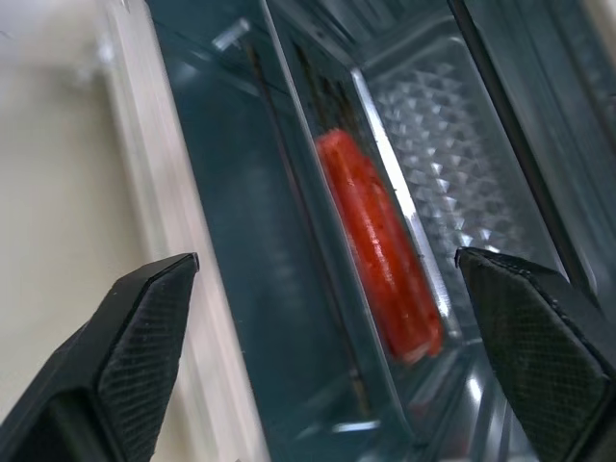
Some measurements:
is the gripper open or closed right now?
The gripper is open.
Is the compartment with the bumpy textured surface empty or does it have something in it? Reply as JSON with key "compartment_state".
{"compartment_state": "empty"}
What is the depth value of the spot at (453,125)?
~313 millimeters
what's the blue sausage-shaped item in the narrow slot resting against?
The sausage-shaped item is red, not blue, and it's lying against the slot's dividing wall.
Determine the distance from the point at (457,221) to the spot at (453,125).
~80 millimeters
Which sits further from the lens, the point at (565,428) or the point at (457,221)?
the point at (457,221)
